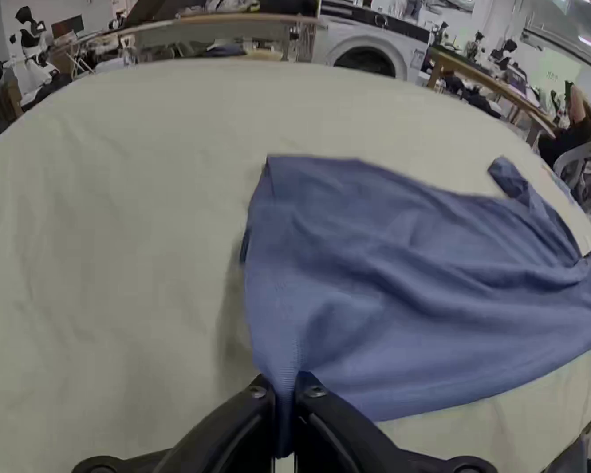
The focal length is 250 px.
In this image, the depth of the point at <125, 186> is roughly 9.4 inches.
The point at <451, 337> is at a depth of 6.6 inches.
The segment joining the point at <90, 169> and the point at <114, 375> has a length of 10.5 inches.
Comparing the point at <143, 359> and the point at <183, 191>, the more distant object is the point at <183, 191>.
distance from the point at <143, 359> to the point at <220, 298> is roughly 2.9 inches
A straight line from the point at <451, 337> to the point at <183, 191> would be 11.2 inches long.
